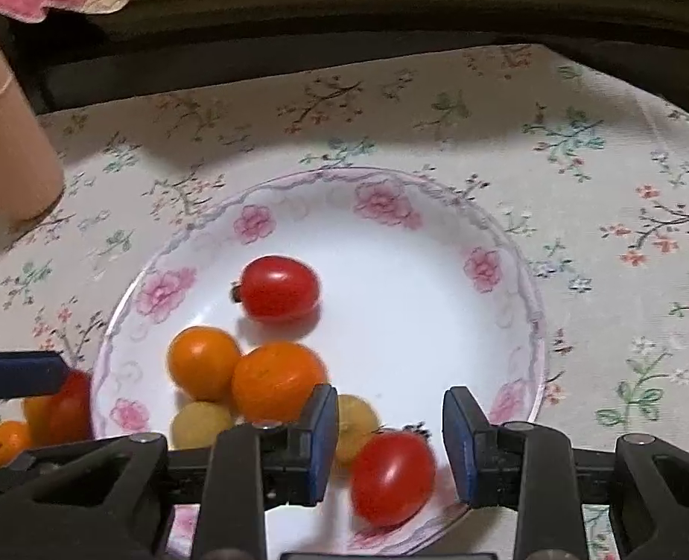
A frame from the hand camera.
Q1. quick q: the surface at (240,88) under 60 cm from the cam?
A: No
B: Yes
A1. B

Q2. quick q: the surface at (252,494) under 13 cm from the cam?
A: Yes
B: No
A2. A

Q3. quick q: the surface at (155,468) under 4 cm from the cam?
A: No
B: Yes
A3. A

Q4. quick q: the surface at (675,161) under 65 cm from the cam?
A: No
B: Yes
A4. B

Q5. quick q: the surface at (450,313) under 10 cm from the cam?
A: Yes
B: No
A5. B

